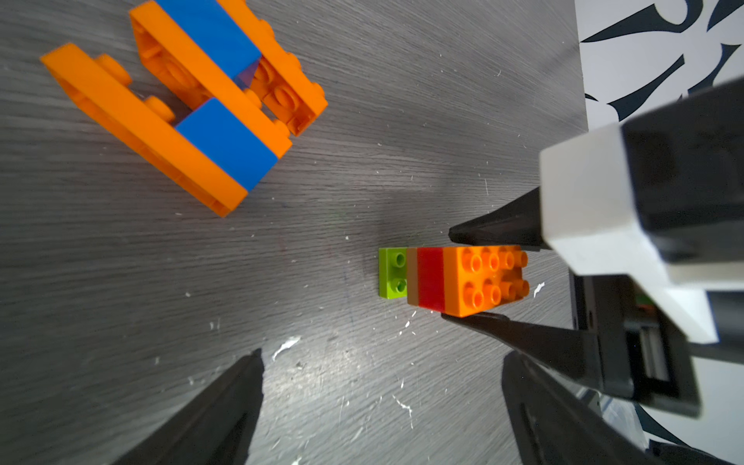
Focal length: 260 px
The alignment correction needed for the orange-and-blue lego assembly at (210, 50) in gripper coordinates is 7 centimeters left and 10 centimeters up.
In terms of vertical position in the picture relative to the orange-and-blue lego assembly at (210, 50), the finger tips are further down.
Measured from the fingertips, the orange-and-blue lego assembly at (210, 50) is 13 centimeters away.
